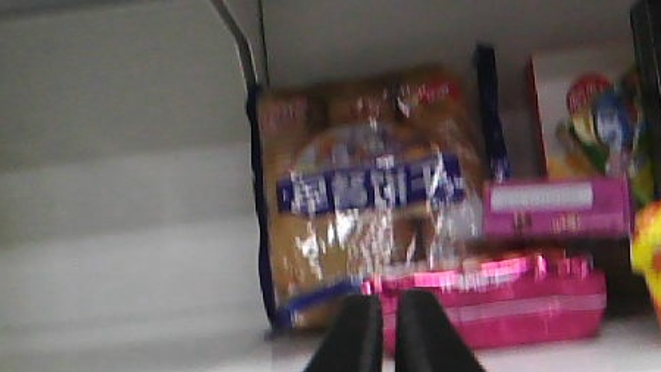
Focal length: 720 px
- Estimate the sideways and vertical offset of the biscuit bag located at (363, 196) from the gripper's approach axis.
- Shift 0.011 metres to the left and 0.140 metres down.
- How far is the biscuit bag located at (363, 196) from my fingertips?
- Around 0.412 metres, I'd say.
